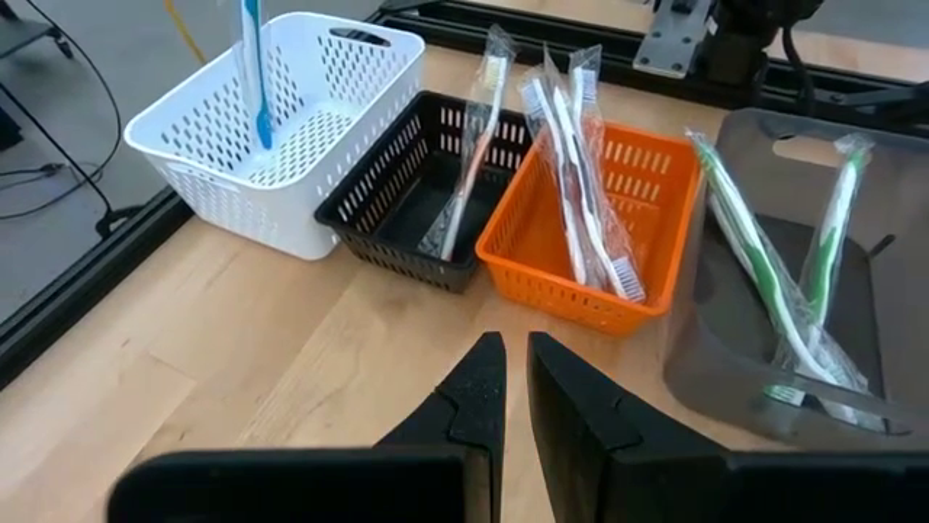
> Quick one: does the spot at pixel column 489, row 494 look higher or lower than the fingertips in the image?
lower
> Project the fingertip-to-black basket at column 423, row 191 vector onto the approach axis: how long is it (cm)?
28.8 cm
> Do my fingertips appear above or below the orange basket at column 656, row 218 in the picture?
below
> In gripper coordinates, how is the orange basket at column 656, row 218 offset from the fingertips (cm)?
13.2 cm right; 3.2 cm down; 25.2 cm forward
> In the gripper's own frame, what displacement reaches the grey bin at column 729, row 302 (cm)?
16.4 cm right; 7.4 cm down; 19.0 cm forward
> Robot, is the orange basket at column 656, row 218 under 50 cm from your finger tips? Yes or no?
yes
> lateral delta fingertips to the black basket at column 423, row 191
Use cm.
4.8 cm left
